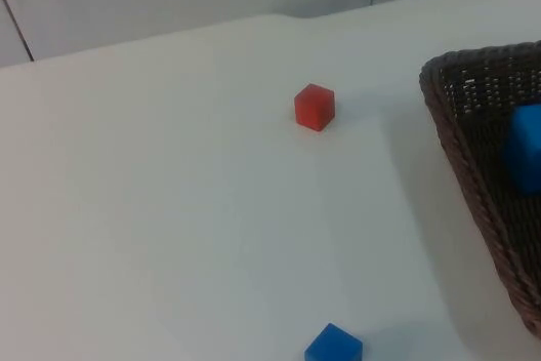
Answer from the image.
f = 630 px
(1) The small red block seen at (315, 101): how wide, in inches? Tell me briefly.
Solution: Roughly 1.5 inches.
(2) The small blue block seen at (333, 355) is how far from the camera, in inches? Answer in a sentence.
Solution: The depth is 16.4 inches.
